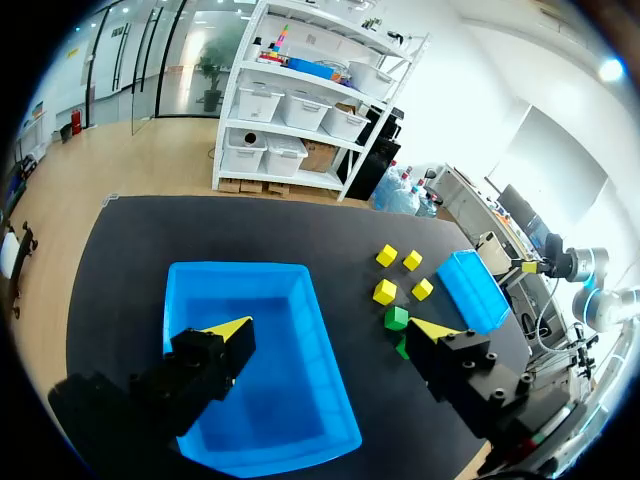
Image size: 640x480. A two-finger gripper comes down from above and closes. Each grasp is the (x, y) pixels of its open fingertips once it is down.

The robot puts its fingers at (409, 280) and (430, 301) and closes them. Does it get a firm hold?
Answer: Yes

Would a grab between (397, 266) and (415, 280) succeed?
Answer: No

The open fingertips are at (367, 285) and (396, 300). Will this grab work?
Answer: Yes

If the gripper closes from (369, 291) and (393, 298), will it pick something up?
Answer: Yes

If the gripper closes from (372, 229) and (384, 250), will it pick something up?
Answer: No

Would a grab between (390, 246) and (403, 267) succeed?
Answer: No

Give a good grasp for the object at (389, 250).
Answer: [[374, 251], [394, 265]]

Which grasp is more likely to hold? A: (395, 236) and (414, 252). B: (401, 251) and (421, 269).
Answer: B

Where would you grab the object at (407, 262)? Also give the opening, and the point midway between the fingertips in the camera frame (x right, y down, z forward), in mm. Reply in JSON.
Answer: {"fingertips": [[401, 255], [418, 269]], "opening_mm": 53, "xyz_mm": [188, 43, 467]}

